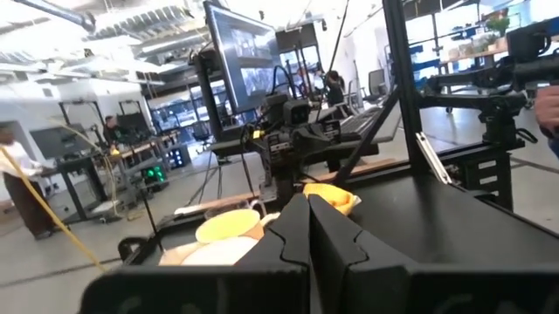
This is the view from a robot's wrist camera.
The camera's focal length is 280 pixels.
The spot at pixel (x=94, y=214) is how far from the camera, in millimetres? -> 4028 mm
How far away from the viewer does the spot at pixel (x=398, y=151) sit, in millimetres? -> 912 mm
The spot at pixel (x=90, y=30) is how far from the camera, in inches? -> 157.9 in
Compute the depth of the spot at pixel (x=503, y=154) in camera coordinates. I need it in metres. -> 0.737 m
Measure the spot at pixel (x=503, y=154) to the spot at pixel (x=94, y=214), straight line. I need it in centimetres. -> 470.9 cm
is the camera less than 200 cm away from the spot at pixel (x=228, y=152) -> yes
